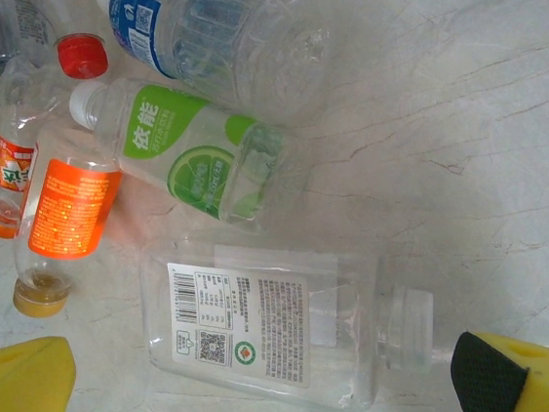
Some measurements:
At what distance from the camera does the orange-labelled bottle near (66,214) appear? Roughly is fine. Reply in plain English. That's 25 centimetres.
How far away does the white-labelled bottle near (271,327) sit from the point where this was shot? Roughly is fine. Reply in plain English. Its depth is about 20 centimetres.
What is the distance between the camera and the point at (330,263)? Roughly is fine. Reply in plain English. Roughly 19 centimetres.
Looking at this photo, what's the depth of the green-labelled bottle near (188,150)? Roughly is fine. Reply in plain English. Its depth is about 20 centimetres.
the point at (243,326) further than 50 centimetres from cam no
I need to know: is the point at (67,225) over 30 centimetres from the camera? no
How far away from the viewer does the point at (365,339) sit? Roughly is fine. Reply in plain English. About 19 centimetres from the camera.
How far is the point at (215,162) from where the picture was taken? Roughly is fine. Reply in plain English. The camera is 19 centimetres from the point at (215,162).
